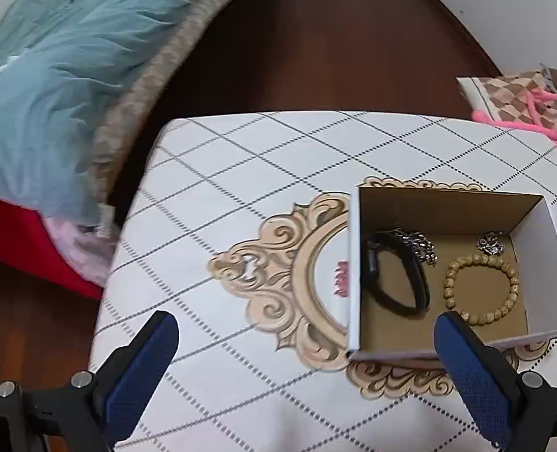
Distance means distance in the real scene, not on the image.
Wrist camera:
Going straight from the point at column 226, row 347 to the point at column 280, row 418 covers 0.074 m.
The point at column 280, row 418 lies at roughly 0.210 m from the camera.
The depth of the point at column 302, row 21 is 1.407 m.
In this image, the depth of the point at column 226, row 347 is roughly 0.244 m.
